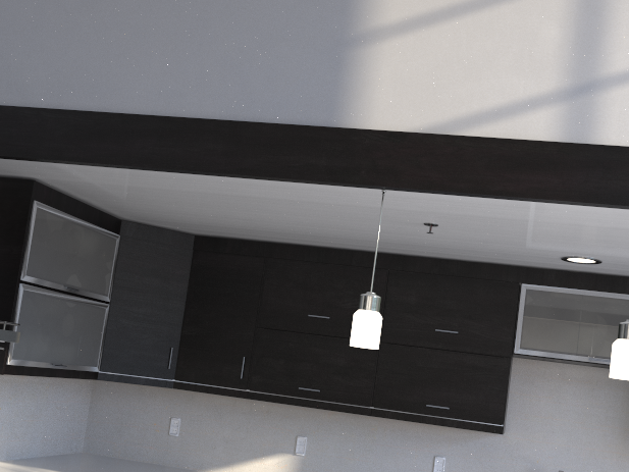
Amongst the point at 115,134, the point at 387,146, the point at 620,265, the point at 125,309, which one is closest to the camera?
the point at 387,146

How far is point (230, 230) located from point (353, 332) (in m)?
2.10

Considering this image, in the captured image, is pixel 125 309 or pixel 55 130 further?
pixel 125 309

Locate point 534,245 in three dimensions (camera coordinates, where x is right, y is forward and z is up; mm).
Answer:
(1030, 4216, -43)

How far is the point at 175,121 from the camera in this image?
3.26 metres

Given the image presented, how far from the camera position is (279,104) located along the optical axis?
10.5 ft

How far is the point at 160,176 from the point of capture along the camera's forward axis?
3.81m

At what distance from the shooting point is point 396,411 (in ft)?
16.0

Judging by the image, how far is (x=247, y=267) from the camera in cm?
524

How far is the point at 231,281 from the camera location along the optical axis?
524 centimetres

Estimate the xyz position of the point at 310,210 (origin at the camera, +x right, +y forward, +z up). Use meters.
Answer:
(-0.02, 4.11, 0.11)

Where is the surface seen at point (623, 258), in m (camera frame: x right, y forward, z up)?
(1.46, 4.25, -0.11)

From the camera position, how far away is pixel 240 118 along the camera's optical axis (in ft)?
10.6

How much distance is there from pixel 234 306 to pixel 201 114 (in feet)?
6.93

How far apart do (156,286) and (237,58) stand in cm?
222

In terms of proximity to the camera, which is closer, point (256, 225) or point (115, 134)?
point (115, 134)

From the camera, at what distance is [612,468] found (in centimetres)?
488

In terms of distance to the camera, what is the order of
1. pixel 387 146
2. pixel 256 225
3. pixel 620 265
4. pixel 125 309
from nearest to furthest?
pixel 387 146 < pixel 620 265 < pixel 256 225 < pixel 125 309

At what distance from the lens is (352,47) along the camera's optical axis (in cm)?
318

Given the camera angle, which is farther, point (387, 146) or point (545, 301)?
point (545, 301)

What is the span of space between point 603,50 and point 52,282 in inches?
110

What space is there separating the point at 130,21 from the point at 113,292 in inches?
80.4

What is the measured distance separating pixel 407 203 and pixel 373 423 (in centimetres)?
199
